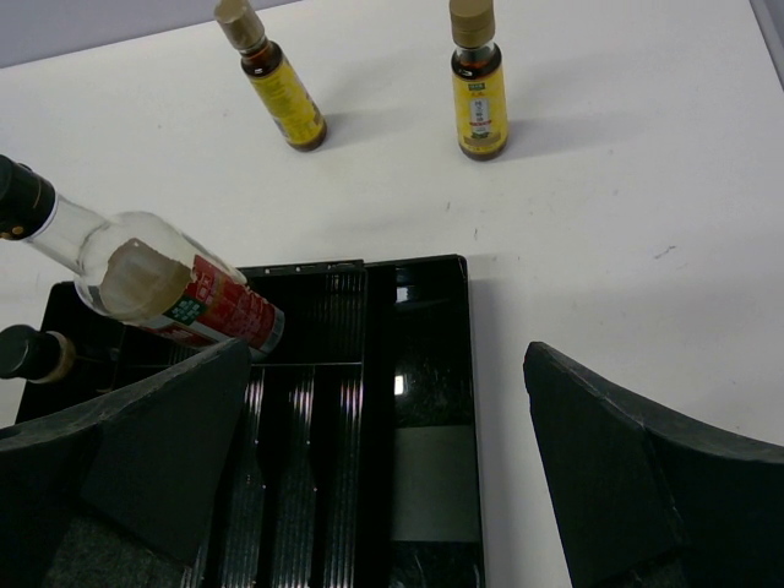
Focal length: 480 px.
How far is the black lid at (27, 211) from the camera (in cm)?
20.1
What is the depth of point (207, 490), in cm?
12.0
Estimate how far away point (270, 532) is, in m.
0.364
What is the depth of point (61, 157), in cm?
54.5
